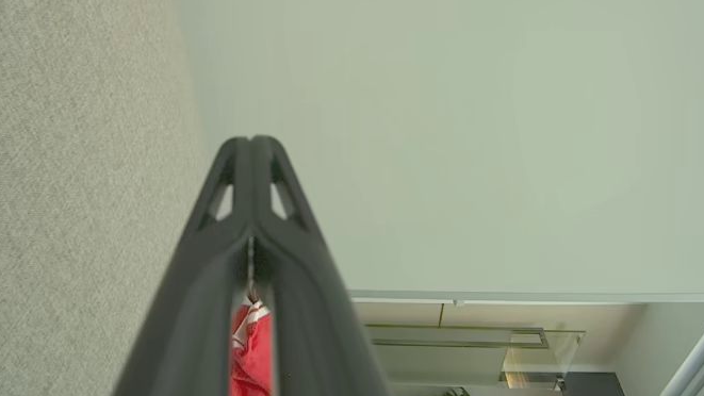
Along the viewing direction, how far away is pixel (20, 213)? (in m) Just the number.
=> 0.175
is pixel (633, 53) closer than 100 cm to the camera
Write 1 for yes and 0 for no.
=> 1
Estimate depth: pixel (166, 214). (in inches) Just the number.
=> 13.5
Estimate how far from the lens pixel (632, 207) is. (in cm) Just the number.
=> 87.9
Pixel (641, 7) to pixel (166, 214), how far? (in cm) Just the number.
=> 62.3
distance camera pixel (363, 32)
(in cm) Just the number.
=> 65.5
